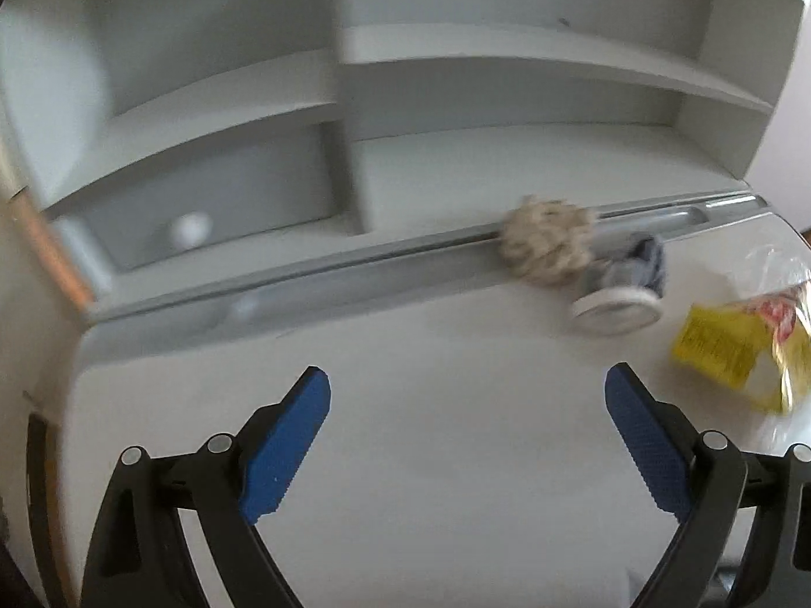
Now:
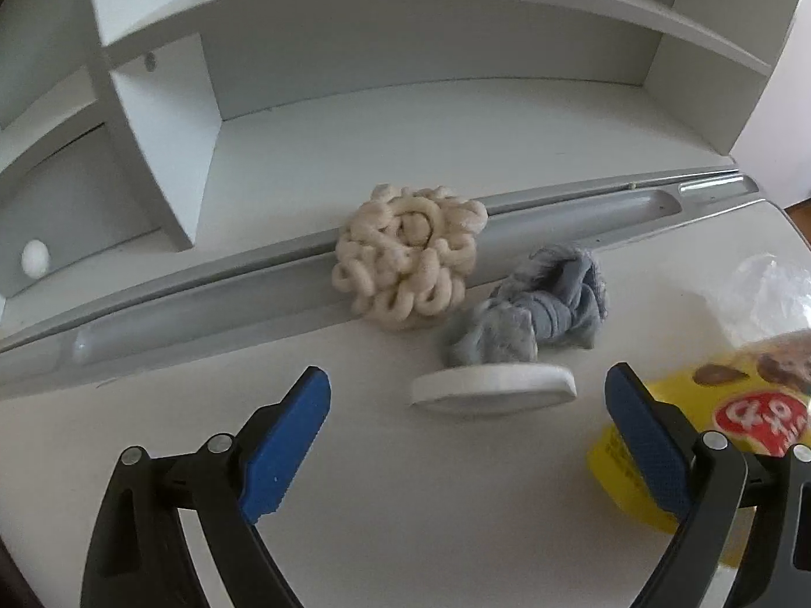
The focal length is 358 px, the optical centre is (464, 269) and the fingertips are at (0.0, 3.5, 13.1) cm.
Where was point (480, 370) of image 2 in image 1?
[616, 289]
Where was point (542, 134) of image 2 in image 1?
[608, 167]
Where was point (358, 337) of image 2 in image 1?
[520, 289]
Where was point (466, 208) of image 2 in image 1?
[584, 211]
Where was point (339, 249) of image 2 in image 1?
[505, 233]
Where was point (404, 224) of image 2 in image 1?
[550, 219]
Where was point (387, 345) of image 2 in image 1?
[540, 293]
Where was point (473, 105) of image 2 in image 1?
[556, 144]
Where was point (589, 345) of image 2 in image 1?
[661, 295]
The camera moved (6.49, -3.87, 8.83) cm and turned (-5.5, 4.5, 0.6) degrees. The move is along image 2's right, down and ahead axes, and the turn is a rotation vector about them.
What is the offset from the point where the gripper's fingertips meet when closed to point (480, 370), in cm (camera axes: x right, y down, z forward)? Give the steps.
Match in image 1: (616, 289)
Lens distortion: small
Corrected for the turn = (616, 289) rotated by (5.5, -4.5, -0.6) degrees = (584, 253)
Disparity in y = 253 − 370 = -117 px
Pixels from centre = 253 − 269 = -16 px
Depth = (focal length × move down − pixels from centre × move ahead) / disparity = (358 × (-3.87) − (-16) × 8.83) / (-117) = (-1385.46 − (-141.28)) / (-117) = -1244.18 / (-117) = 10.6 cm
Right of the camera = (x − centre x) × depth / focal length = (480 − 464) × 10.6 / 358 = 0.5 cm
Down from the camera = (y − centre y) × depth / focal length = (370 − 269) × 10.6 / 358 = 3.0 cm
From the fingertips = (right, down, depth) − fingertips = (0.5, 3.0, 10.6) − (0.0, 3.5, 13.1) = (0.5, -0.5, -2.5) cm
Would the fingertips close on that exact spot? yes
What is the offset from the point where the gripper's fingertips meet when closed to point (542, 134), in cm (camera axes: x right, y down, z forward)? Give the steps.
Match in image 1: (608, 167)
Lens distortion: too large to triangulate
Depth ≈ 26.0 cm
Right of the camera ≈ 6.1 cm
Down from the camera ≈ -10.6 cm
From the fingertips = (right, down, depth) − fingertips = (6.1, -10.6, 26.0) − (0.0, 3.5, 13.1) = (6.1, -14.1, 12.9) cm
Would the fingertips close on that exact spot? no
